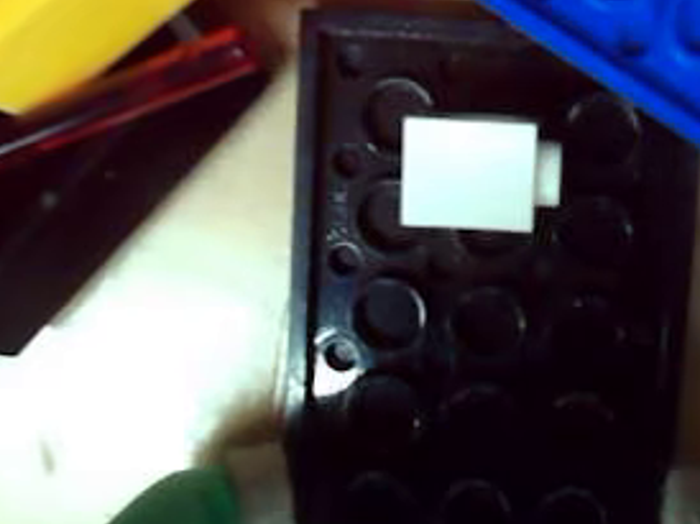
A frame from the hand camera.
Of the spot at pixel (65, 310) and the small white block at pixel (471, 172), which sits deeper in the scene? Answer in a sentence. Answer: Of the pair the spot at pixel (65, 310) and the small white block at pixel (471, 172), the one farther out is the spot at pixel (65, 310).
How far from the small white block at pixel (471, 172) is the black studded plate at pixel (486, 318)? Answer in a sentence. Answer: The direct distance between the black studded plate at pixel (486, 318) and the small white block at pixel (471, 172) works out to 1.7 cm.
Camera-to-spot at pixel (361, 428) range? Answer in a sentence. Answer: The depth of the spot at pixel (361, 428) is 9.5 cm.
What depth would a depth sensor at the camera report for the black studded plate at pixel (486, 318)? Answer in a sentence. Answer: The camera is separated from the black studded plate at pixel (486, 318) by 9.2 cm.
